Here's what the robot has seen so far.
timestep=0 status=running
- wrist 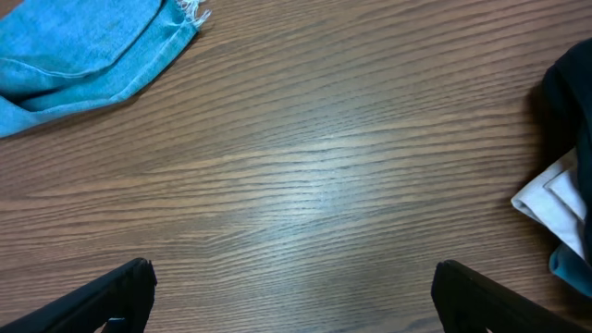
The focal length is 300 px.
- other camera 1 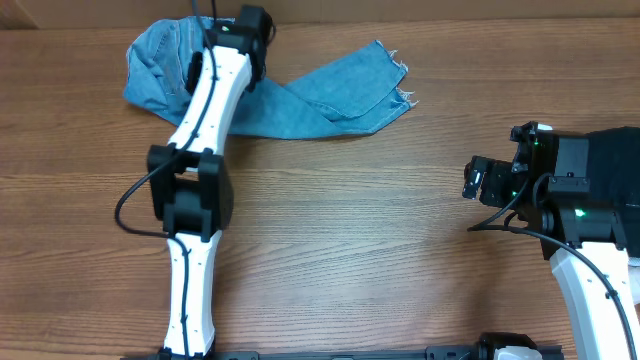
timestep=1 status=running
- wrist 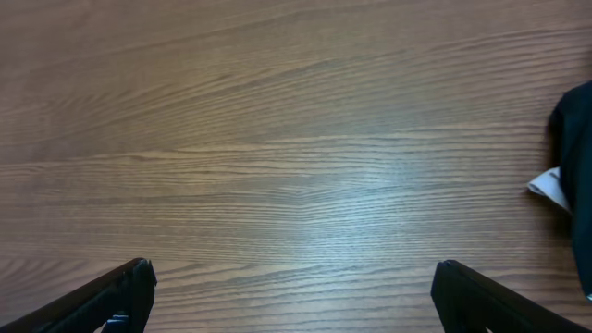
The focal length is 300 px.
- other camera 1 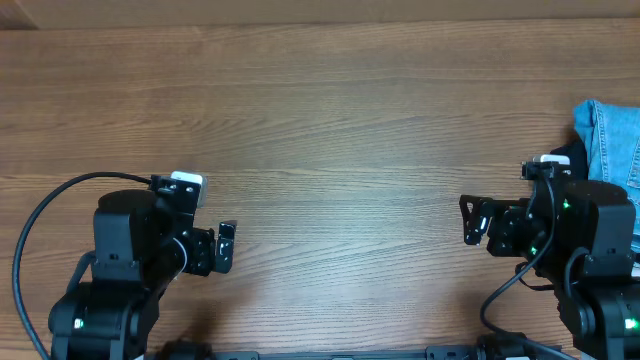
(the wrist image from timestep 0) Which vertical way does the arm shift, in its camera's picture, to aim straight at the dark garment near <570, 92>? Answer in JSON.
{"answer": "up"}

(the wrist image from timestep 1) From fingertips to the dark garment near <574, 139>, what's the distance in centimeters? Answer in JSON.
{"answer_cm": 32.3}

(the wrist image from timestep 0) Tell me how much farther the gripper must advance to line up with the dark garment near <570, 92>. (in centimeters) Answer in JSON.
{"answer_cm": 12.8}

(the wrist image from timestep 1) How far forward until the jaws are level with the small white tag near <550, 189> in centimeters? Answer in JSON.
{"answer_cm": 17.6}

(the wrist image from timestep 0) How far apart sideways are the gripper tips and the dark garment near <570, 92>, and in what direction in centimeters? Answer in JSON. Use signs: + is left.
{"left_cm": -18.2}

